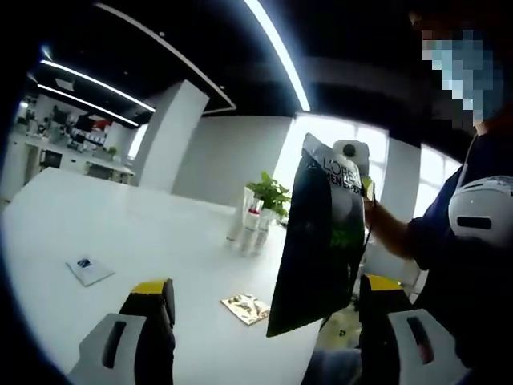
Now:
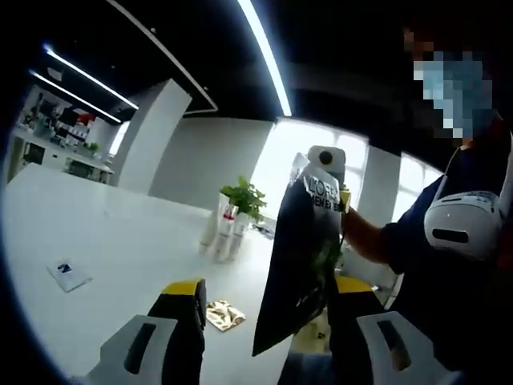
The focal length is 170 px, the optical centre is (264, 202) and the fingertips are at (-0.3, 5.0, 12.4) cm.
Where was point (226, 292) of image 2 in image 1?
[252, 285]
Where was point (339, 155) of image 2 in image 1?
[362, 148]
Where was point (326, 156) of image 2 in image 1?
[349, 148]
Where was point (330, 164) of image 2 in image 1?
[354, 157]
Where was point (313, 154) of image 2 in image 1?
[338, 148]
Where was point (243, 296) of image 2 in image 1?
[269, 289]
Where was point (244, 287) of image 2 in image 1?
[270, 280]
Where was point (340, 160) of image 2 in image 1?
[363, 153]
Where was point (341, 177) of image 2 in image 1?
[365, 169]
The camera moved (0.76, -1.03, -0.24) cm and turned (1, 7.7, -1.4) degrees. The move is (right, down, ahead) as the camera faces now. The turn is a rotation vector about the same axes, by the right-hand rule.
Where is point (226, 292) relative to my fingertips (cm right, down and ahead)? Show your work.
In image 1: (252, 285)
Lens distortion: too large to triangulate
Depth ≈ 29.7 cm
Right of the camera ≈ -7.5 cm
Down from the camera ≈ 17.8 cm
From the fingertips = (right, down, depth) - fingertips = (-7.5, 17.8, 29.7) - (-0.3, 5.0, 12.4) = (-7.2, 12.8, 17.3) cm
Between the fingers? no
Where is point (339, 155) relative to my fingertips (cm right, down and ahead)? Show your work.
In image 1: (362, 148)
Lens distortion: too large to triangulate
Depth ≈ 26.4 cm
Right of the camera ≈ 12.9 cm
Down from the camera ≈ -8.1 cm
From the fingertips = (right, down, depth) - fingertips = (12.9, -8.1, 26.4) - (-0.3, 5.0, 12.4) = (13.2, -13.1, 14.0) cm
Between the fingers? no
